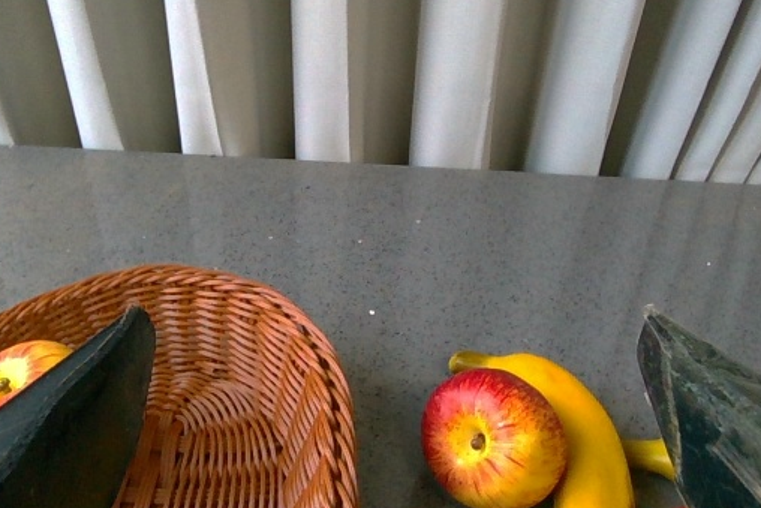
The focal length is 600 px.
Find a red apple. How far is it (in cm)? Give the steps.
Location: (495, 442)
Endpoints: (445, 488), (540, 393)
Size in the image = sqrt((540 - 445)^2 + (488 - 393)^2) = 134 px
Physical size: about 7.1 cm
Distance from the camera = focal length * physical size / size in the image = 600 * 7.1 / 134 = 31.8 cm
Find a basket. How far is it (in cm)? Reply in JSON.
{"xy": [241, 465], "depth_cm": 33.5}
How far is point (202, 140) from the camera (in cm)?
68.2
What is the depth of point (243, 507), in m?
0.32
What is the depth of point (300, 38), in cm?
61.4
